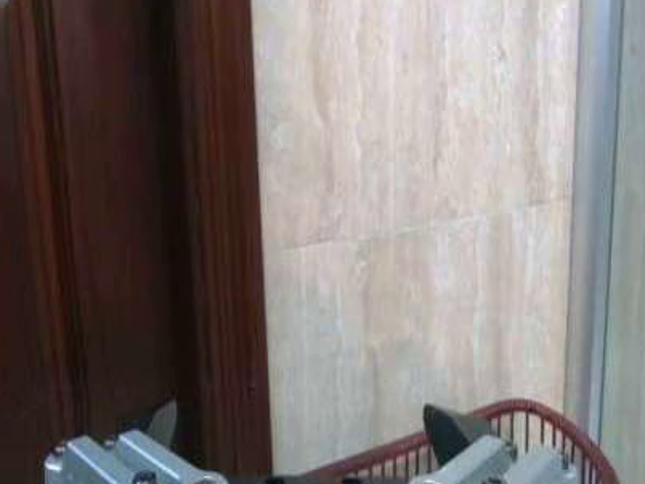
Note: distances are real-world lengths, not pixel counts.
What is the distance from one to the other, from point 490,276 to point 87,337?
21.41 inches

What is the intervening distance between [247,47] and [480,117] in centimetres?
33.8

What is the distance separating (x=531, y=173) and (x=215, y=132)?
467 mm

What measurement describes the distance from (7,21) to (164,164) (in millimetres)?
204

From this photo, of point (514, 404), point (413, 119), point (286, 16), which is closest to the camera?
point (286, 16)

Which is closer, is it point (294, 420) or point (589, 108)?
point (294, 420)

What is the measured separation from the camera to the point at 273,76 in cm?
58.8

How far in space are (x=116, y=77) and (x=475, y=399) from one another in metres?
0.59

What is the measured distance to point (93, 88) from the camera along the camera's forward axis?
1.943 ft

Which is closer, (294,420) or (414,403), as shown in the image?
(294,420)

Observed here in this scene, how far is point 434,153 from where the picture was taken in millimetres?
696

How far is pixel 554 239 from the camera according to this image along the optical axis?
0.81m

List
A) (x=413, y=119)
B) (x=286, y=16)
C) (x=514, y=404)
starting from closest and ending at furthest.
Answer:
(x=286, y=16) → (x=413, y=119) → (x=514, y=404)

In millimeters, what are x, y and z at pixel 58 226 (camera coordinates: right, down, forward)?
(-312, -14, 595)

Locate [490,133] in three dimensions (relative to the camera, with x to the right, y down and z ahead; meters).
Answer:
(0.224, -0.110, 0.734)

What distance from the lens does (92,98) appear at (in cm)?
59.3

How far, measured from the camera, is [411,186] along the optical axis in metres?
0.69

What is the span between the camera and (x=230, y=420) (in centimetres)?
59.1

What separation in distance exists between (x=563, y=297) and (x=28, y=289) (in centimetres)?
74.8

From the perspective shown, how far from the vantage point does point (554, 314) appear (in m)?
0.82

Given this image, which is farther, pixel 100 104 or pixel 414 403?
pixel 414 403

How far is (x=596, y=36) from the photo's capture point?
2.533ft

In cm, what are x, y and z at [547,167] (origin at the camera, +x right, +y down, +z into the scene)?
(32.2, -8.1, 78.8)
